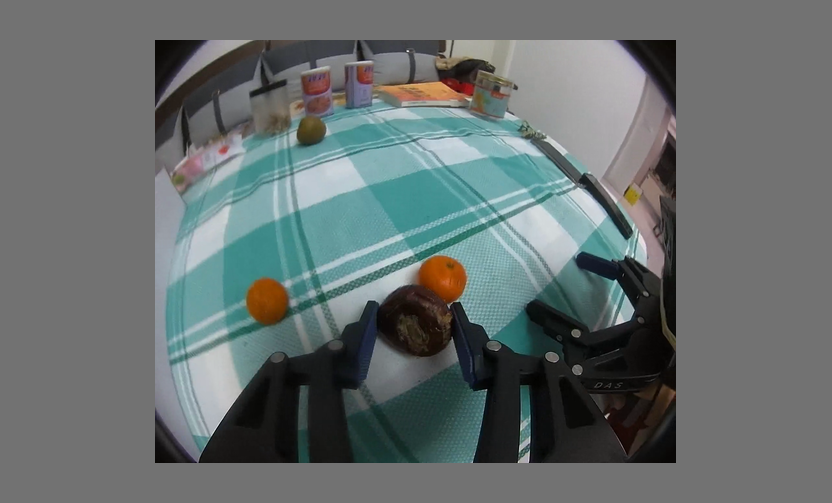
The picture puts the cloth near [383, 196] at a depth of 187 millimetres.
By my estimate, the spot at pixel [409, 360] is 111 millimetres from the camera.
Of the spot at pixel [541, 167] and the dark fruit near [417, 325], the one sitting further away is the spot at pixel [541, 167].
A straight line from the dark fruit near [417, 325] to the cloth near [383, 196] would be 130 millimetres long.
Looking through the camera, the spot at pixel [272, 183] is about 191 millimetres away.
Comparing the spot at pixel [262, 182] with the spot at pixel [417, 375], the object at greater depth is the spot at pixel [262, 182].
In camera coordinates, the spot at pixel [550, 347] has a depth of 117 millimetres.
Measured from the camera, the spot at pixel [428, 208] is 183 millimetres away.
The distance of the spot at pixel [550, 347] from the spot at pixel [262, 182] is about 351 millimetres.
